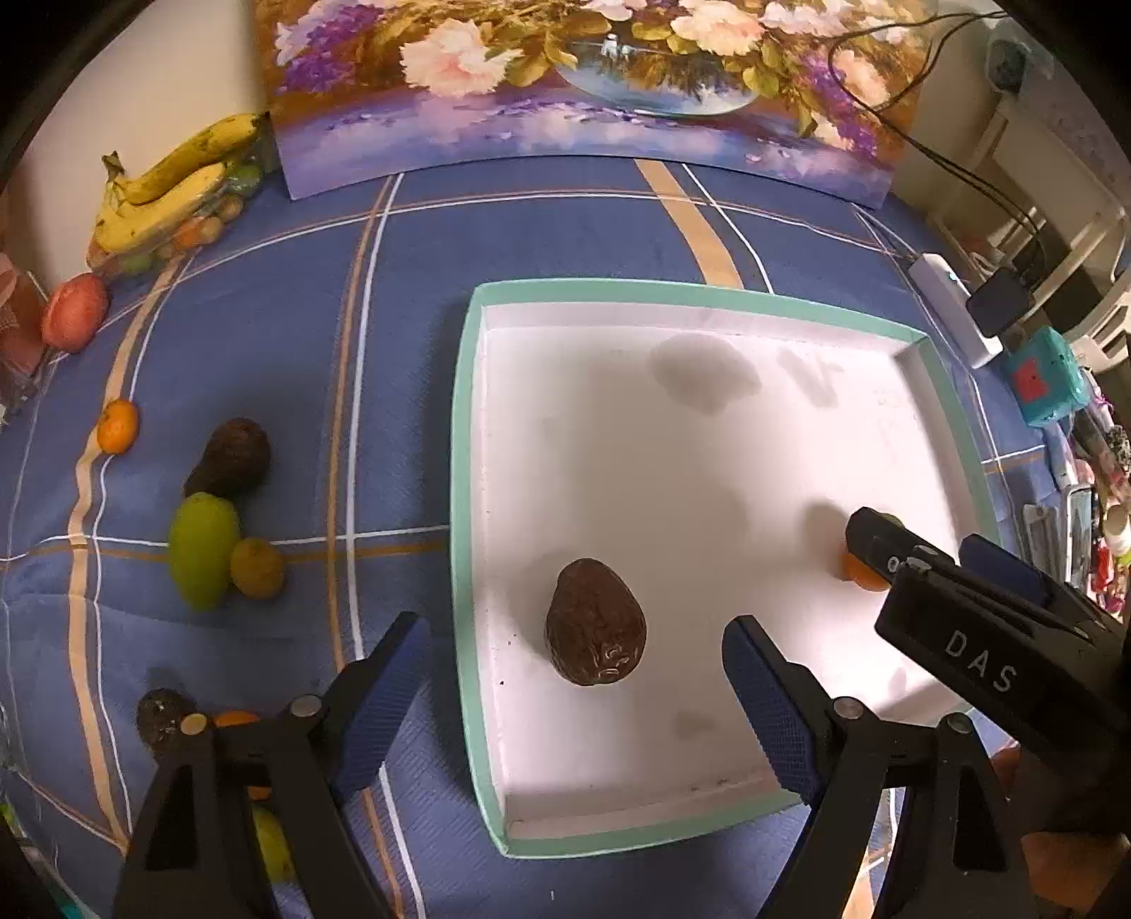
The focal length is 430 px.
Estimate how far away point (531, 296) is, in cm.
18.2
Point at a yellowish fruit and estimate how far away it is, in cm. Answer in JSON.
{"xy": [256, 566], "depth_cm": 13.9}
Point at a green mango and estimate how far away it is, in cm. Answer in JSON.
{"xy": [203, 547], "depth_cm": 12.9}
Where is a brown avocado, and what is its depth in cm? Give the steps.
Location: (596, 623)
Edge pixels: (579, 685), (614, 571)
Size in pixels = sqrt((614 - 579)^2 + (685 - 571)^2) = 119 px
Physical size ≈ 4.0 cm
Distance from the camera = focal length * physical size / size in pixels = 430 * 4.0 / 119 = 14.5 cm
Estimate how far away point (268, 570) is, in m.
0.142
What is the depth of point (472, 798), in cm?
13.5
